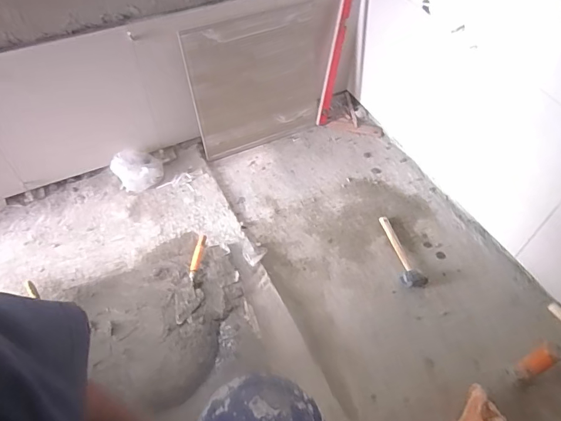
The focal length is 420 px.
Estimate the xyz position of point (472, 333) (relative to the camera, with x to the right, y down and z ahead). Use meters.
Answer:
(0.678, 0.434, 1.489)

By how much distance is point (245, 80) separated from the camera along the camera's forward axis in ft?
6.51

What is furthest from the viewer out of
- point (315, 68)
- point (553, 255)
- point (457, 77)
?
point (315, 68)

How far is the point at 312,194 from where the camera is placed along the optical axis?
6.397ft

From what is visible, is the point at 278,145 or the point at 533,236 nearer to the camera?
the point at 533,236

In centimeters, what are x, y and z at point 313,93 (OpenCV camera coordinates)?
(16.9, -60.1, 215.4)

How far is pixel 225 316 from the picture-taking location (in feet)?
4.91

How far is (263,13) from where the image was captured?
72.37 inches

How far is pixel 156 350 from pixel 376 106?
1682mm

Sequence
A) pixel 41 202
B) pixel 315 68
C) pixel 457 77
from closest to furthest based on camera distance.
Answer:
pixel 457 77 → pixel 41 202 → pixel 315 68

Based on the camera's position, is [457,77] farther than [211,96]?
No

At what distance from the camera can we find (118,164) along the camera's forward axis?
1.95 m

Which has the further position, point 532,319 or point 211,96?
point 211,96

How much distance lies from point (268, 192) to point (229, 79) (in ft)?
1.84

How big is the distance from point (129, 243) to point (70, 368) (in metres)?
1.49

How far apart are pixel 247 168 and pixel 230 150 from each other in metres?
0.16

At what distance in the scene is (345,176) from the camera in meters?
2.02

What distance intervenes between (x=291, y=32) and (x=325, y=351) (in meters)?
1.43

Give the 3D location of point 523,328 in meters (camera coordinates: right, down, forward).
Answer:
(0.854, 0.416, 1.481)

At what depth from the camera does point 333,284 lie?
5.357 feet

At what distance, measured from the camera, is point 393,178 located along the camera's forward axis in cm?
202.0

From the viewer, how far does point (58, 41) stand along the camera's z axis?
5.067 ft

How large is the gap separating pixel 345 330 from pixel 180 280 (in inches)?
25.39
